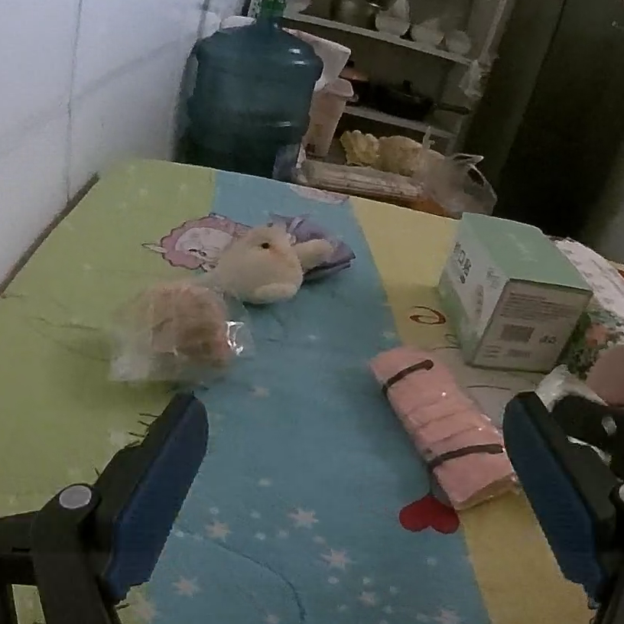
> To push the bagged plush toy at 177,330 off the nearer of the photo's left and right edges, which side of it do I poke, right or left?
right
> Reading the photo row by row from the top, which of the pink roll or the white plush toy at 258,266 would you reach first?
the white plush toy
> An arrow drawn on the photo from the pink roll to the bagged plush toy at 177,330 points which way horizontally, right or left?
left
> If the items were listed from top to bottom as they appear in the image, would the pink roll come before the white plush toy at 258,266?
no
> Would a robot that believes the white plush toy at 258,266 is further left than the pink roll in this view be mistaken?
no
